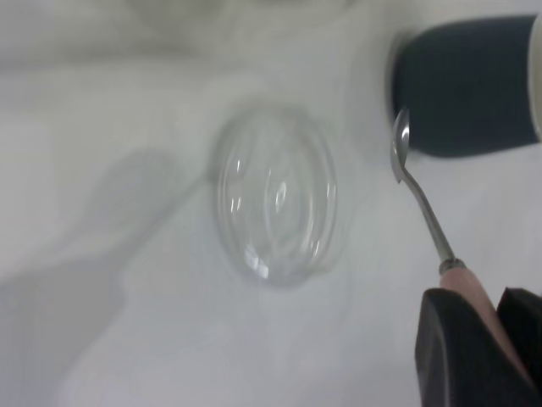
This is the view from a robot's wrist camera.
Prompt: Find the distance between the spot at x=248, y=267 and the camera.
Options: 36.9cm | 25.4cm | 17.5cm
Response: 25.4cm

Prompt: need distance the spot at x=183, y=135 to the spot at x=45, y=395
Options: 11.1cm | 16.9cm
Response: 11.1cm

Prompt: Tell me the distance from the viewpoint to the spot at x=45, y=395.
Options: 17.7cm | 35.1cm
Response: 17.7cm

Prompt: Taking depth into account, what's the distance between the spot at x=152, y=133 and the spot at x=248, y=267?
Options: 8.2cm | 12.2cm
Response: 8.2cm

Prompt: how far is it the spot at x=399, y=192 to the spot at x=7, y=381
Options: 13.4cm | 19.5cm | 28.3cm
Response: 28.3cm

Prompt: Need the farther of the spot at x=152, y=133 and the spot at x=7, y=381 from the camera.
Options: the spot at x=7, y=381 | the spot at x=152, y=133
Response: the spot at x=152, y=133

